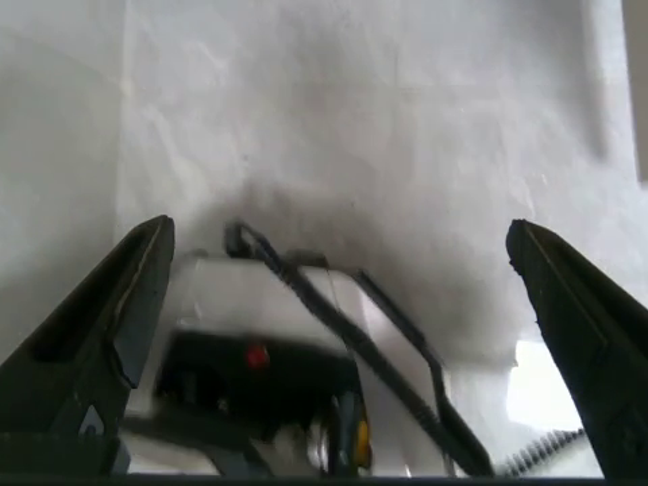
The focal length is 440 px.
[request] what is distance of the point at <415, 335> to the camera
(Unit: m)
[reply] Depth: 0.535 m.
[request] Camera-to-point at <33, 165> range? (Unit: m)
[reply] Roughly 0.722 m.
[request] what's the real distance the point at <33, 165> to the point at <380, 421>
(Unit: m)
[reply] Looks like 0.682 m.
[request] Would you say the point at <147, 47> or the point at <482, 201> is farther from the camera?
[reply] The point at <147, 47> is deeper.
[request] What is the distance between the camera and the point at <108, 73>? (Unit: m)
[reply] It's 0.849 m away.
